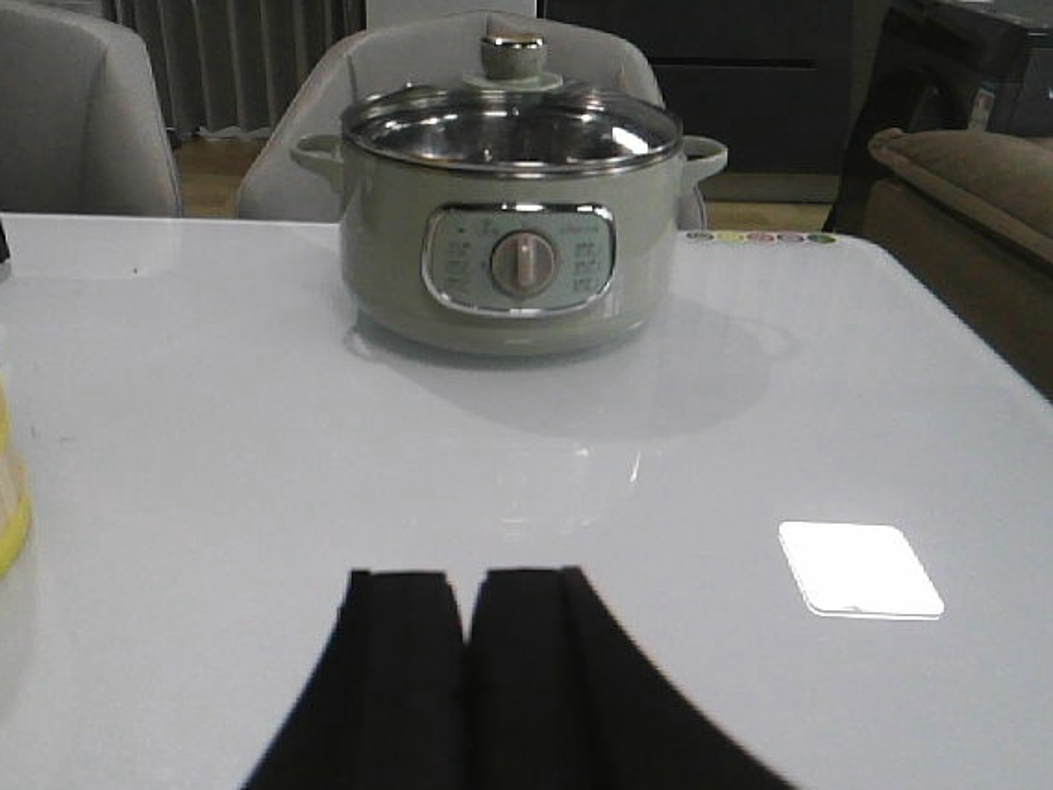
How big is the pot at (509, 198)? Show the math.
True size ≈ 25.0 cm
Edge pixels: (341, 126), (662, 286)
Size in the image = √((662 - 341)² + (286 - 126)²) = 359 px
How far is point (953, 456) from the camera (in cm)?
54.3
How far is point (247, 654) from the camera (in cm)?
39.4
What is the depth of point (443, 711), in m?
0.087
